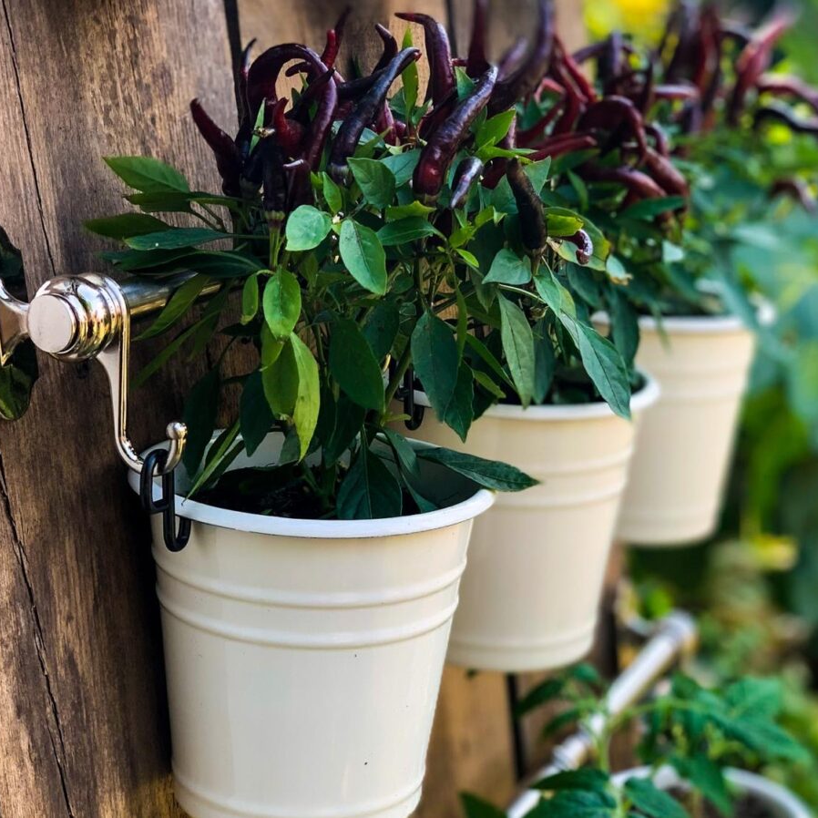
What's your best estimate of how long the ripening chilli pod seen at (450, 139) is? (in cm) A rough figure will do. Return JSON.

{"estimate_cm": 6}

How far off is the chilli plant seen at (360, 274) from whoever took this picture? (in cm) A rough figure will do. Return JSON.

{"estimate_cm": 57}

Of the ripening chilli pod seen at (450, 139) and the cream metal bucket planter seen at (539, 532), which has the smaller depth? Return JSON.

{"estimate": "ripening chilli pod"}

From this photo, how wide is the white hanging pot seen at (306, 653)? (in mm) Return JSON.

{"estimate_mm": 156}

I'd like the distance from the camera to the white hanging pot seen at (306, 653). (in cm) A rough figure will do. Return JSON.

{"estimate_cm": 63}

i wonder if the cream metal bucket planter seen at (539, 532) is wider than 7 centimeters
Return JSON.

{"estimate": true}

